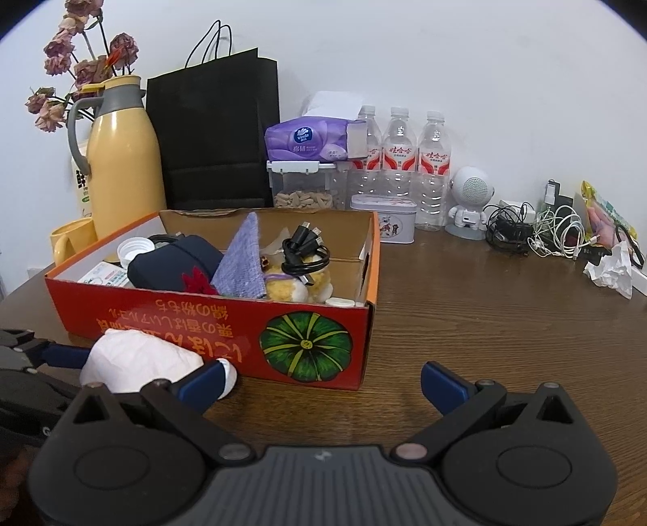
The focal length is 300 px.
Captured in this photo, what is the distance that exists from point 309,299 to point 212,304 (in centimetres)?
8.3

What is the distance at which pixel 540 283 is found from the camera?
350 millimetres

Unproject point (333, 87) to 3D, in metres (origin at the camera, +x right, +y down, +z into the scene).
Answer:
(0.016, -0.382, 0.469)

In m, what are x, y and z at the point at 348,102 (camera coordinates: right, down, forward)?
(0.039, -0.311, 0.423)

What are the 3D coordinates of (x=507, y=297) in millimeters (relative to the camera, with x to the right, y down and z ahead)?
(220, 7, 315)

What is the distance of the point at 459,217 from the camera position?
0.51m

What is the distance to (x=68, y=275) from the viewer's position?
242mm

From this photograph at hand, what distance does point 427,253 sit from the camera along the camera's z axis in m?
0.43

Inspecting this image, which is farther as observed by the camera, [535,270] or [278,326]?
[535,270]

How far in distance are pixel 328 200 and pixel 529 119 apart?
18.01 inches

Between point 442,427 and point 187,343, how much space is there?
0.19 metres

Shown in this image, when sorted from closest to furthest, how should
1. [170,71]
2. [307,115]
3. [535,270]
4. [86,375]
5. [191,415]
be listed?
1. [191,415]
2. [86,375]
3. [535,270]
4. [307,115]
5. [170,71]

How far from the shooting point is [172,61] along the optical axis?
45.5 centimetres

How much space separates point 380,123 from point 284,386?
1.609 ft

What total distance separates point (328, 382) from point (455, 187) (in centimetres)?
44.8

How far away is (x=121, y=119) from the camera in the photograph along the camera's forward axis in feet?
1.07

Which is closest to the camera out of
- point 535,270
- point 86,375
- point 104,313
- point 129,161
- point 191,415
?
point 191,415

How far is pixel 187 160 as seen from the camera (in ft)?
1.54

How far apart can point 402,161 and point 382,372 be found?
1.300 feet

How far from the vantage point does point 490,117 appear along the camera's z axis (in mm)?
446

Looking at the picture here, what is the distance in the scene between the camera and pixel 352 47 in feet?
1.39

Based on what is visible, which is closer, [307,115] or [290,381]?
[290,381]

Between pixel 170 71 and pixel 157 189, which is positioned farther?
pixel 170 71
